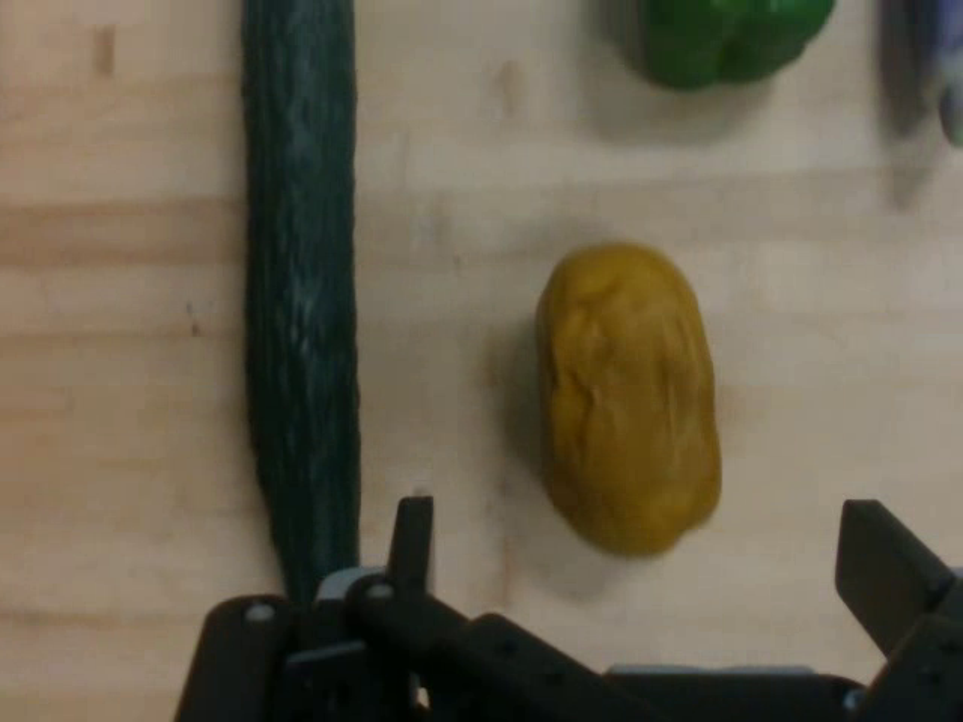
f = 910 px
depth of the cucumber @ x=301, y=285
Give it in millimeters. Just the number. 281
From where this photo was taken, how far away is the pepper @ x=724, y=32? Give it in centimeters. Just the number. 28.0
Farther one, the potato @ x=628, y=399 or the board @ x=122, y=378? board
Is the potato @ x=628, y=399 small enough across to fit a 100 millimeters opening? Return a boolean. True
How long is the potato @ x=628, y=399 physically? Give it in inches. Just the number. 3.7
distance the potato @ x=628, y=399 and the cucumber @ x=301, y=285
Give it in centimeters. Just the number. 10.6
